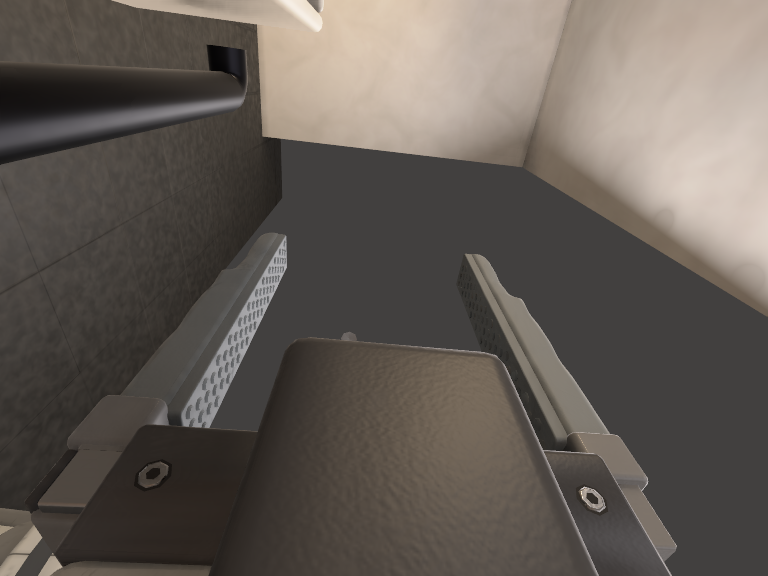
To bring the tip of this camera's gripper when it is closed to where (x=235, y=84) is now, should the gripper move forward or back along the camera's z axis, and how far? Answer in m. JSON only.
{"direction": "back", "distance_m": 0.034}

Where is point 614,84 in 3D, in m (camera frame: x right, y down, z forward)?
(1.510, -1.333, 2.367)

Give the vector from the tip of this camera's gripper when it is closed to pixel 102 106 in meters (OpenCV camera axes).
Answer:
(-0.049, -0.022, -0.099)

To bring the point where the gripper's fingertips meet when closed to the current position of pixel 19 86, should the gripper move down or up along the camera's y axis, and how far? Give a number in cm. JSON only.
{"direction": "up", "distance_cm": 1.7}

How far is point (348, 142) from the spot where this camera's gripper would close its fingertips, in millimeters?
3665

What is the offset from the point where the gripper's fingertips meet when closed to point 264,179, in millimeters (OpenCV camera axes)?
(-1218, -1097, 3526)

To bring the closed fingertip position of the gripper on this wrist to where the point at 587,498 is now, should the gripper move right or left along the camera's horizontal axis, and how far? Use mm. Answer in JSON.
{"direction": "right", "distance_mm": 37}

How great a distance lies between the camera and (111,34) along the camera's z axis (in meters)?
1.42

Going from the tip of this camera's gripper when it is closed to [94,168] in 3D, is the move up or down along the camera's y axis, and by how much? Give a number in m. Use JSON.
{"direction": "up", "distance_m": 0.448}

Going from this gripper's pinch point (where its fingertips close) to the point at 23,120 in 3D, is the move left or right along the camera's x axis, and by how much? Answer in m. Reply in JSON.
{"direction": "left", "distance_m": 0.049}

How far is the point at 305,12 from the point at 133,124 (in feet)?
0.29

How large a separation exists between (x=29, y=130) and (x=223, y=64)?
100 mm

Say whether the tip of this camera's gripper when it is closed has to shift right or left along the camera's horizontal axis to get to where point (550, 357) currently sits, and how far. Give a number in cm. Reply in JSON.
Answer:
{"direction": "right", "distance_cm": 5.3}

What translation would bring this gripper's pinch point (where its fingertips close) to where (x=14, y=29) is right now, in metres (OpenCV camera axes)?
(-1.062, -0.733, 0.874)

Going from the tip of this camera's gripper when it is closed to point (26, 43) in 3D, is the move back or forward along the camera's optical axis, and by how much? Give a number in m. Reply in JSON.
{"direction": "forward", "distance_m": 0.913}

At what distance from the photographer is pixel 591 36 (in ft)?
8.78

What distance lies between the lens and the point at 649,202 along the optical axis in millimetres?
1985

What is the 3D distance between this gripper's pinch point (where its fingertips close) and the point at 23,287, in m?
1.50

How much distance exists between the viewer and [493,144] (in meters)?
3.56
